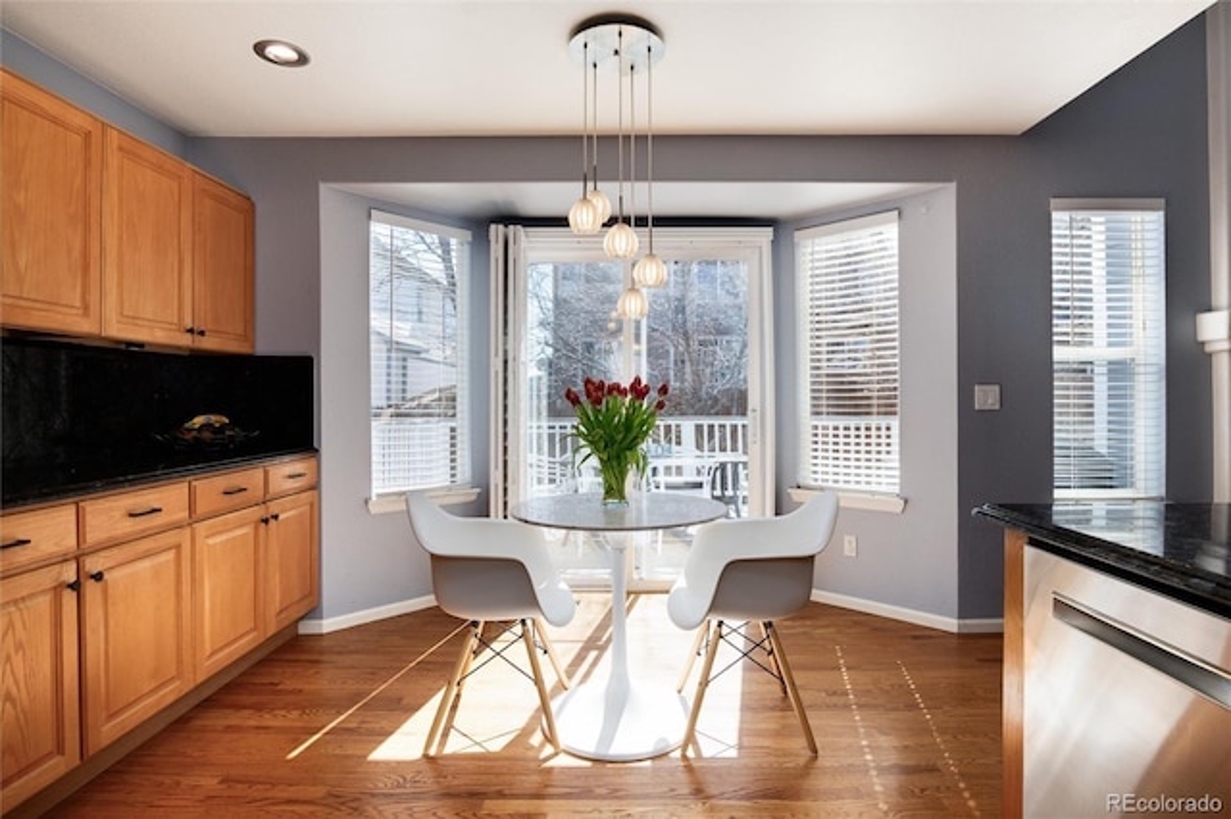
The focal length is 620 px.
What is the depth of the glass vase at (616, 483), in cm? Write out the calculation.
Opposite edges: (616, 458), (616, 504)
Actual span ~ 17.2 cm
Span in the image = 504 - 458 = 46 px
Depth = focal length * actual span / span in the image = 620 * 17.2 / 46 = 231.8 cm
